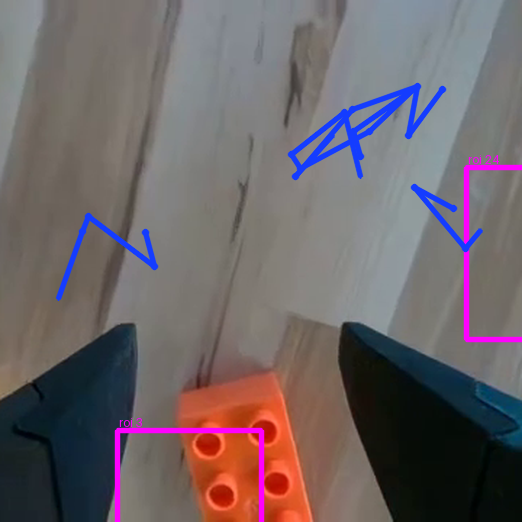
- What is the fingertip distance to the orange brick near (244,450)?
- 38mm
